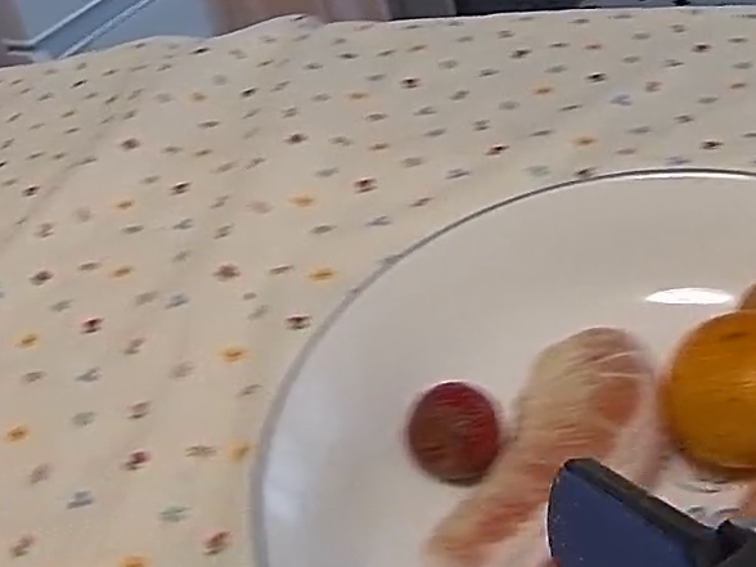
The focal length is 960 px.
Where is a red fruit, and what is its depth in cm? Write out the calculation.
Location: (455, 426)
Edge pixels: (443, 480), (467, 384)
Span in pixels = sqrt((467 - 443)^2 + (480 - 384)^2) = 99 px
Actual span: about 2.6 cm
Depth = focal length * actual span / span in pixels = 960 * 2.6 / 99 = 25.2 cm
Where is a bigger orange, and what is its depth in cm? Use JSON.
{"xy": [741, 396], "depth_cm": 20.7}
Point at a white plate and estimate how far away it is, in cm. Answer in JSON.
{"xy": [648, 257], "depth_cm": 27.0}
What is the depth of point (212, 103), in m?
0.484
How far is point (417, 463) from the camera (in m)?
0.249
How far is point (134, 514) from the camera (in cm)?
27.6
